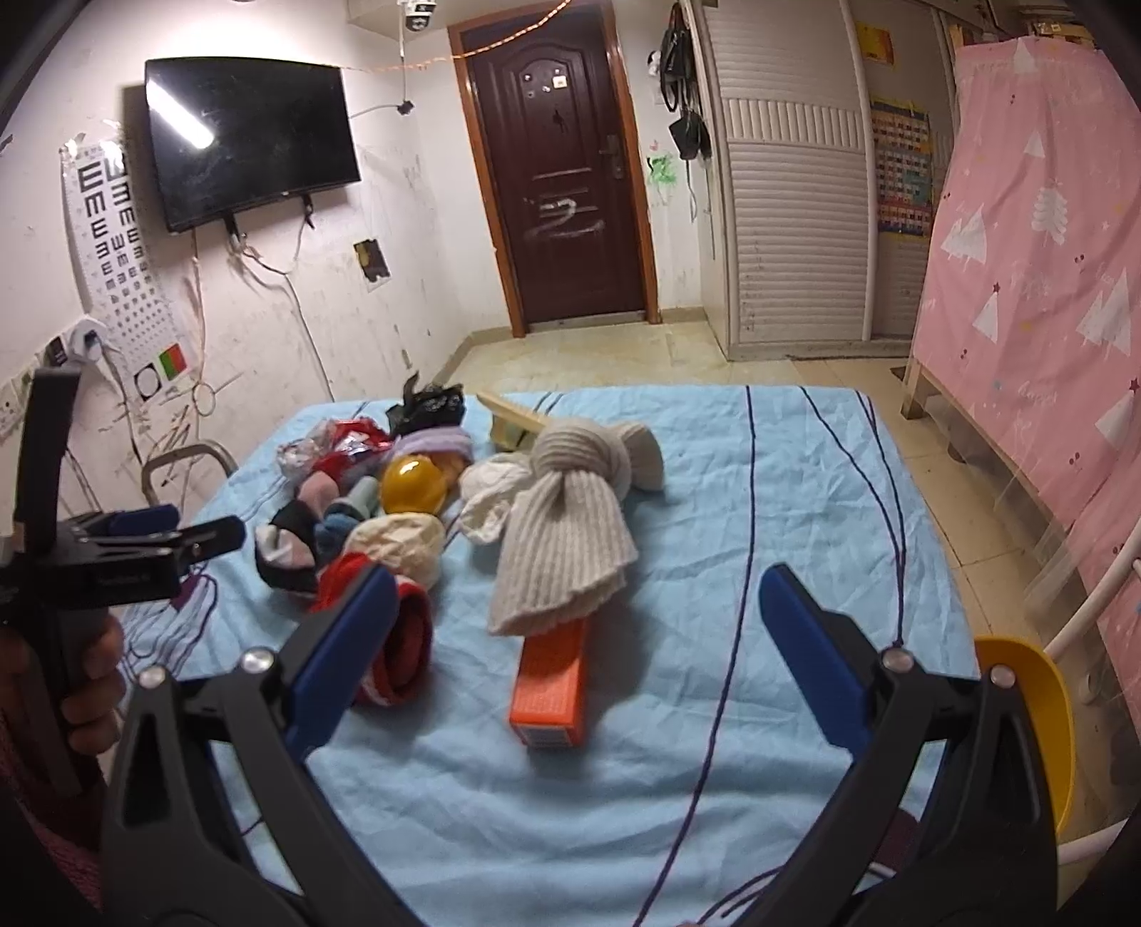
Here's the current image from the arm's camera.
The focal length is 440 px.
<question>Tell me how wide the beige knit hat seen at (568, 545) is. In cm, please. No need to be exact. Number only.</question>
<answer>6</answer>
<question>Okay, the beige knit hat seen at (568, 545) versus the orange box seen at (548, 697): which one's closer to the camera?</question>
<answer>orange box</answer>
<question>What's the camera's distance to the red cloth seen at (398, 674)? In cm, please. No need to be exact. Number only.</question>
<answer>15</answer>
